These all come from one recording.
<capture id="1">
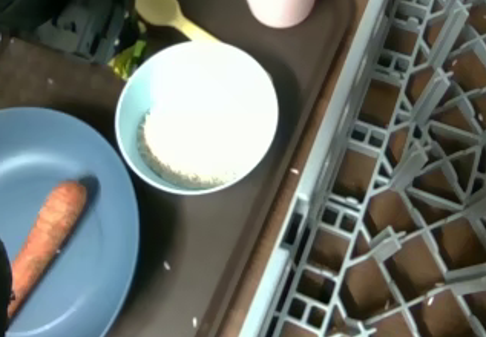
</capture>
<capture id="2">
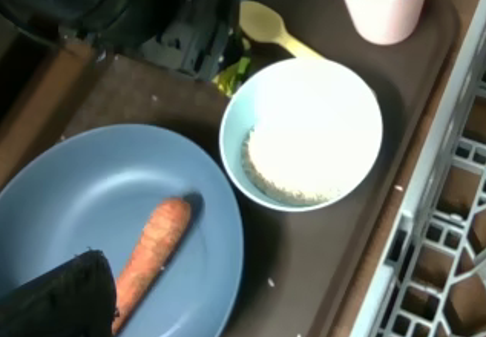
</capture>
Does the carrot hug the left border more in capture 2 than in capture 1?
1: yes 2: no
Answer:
2: no
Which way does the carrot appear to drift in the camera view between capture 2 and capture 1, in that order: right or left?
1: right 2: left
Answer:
2: left
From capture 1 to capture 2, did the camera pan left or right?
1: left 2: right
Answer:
1: left
